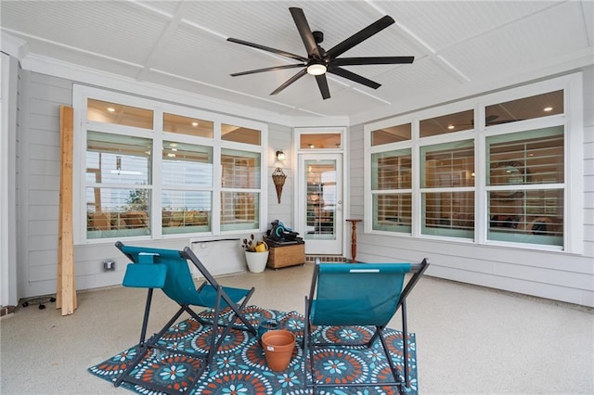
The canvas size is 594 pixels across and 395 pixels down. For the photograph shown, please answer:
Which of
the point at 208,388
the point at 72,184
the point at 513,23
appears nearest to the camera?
the point at 208,388

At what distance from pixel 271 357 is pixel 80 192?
129 inches

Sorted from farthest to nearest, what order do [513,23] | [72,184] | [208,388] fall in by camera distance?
[72,184] > [513,23] > [208,388]

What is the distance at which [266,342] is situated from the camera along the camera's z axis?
2.08m

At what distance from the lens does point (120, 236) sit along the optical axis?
13.2ft

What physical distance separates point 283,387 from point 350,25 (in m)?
3.09

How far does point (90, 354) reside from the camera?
2.29m

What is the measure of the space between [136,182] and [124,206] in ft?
1.21

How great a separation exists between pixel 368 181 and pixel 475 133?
1.86 metres

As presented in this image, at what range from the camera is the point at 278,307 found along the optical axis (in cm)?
335

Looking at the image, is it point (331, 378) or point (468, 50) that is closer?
point (331, 378)

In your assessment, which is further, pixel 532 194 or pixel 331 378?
pixel 532 194

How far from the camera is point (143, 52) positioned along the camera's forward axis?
3.37 m

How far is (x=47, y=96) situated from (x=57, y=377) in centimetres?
320

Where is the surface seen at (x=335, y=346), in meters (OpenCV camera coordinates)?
(0.31, 1.19, 2.36)

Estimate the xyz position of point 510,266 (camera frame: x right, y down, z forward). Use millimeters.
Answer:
(2739, 889, 3799)

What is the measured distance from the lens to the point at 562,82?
342 centimetres

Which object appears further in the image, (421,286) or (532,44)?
(421,286)

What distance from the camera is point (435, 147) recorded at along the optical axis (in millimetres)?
4609

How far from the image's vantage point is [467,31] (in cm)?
296

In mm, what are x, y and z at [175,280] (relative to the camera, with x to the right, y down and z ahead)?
(-899, 617, 2193)

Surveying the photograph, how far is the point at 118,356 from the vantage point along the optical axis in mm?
2250

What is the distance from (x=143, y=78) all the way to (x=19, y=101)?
137cm
